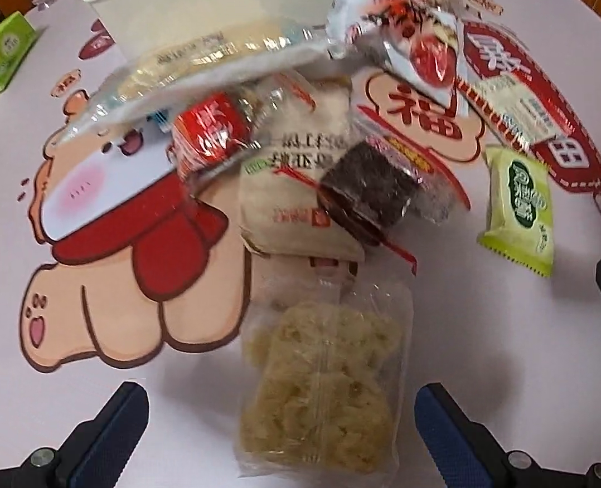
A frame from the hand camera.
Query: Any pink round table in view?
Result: yes
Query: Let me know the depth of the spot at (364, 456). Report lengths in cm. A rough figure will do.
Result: about 11 cm
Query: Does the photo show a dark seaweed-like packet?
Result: yes
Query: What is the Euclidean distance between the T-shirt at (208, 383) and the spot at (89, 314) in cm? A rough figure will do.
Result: not visible
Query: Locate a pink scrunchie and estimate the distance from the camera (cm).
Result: not in this picture
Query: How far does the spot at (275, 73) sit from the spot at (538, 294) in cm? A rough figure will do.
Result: about 18 cm
